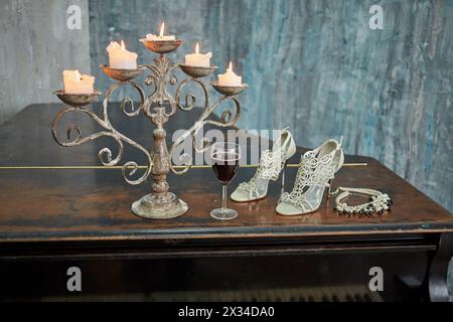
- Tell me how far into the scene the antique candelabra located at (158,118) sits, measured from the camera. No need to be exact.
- 165 cm
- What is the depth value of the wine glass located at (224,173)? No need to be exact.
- 161 cm
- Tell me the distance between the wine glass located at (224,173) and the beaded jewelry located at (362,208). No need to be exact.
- 34 cm
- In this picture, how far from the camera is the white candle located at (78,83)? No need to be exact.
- 152 cm
